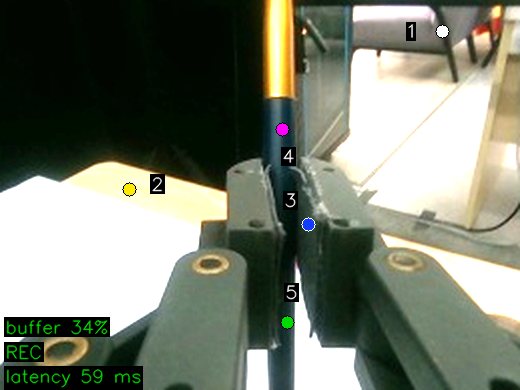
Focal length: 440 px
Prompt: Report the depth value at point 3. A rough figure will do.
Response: 8 cm

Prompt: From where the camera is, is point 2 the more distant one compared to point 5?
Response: Yep

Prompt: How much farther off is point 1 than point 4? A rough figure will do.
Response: 283 cm

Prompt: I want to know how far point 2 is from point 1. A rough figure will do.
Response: 294 cm

